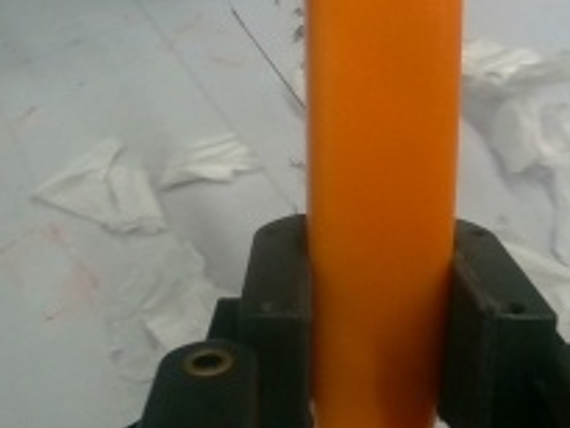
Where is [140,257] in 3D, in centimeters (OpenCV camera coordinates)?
(-5.9, 1.8, 25.0)

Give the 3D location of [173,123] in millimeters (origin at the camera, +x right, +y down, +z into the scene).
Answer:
(-53, -43, 296)

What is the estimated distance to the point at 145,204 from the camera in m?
0.265

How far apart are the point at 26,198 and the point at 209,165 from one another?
0.082 metres

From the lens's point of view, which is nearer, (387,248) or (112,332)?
(387,248)

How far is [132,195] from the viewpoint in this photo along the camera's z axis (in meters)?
0.269

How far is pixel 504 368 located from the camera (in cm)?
7.4

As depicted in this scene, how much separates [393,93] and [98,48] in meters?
0.284

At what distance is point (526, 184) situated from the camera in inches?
10.24

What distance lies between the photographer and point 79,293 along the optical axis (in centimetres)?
24.1

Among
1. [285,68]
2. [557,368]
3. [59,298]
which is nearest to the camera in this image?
[557,368]

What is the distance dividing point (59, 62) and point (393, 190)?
11.25 inches

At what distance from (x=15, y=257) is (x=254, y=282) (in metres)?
0.200

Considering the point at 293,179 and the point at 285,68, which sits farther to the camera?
the point at 285,68

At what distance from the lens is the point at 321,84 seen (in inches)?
3.37

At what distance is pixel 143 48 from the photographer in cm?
33.2

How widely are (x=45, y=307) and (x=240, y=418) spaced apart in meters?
0.197

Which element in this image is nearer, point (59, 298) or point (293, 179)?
point (59, 298)

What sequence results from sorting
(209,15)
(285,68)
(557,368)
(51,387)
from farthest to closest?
(209,15), (285,68), (51,387), (557,368)

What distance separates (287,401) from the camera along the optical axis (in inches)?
3.03

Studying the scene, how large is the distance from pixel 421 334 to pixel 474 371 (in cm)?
1.4

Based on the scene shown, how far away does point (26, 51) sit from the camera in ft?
1.092

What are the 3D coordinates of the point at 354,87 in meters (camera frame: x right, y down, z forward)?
(0.010, -0.018, 0.084)
